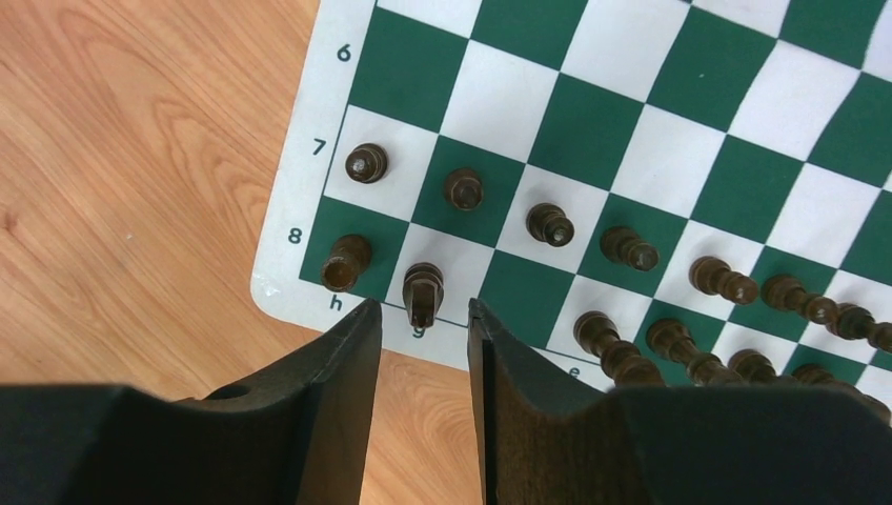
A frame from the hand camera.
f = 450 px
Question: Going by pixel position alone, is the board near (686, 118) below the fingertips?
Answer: no

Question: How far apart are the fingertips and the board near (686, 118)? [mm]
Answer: 130mm

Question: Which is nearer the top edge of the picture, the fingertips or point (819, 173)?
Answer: point (819, 173)

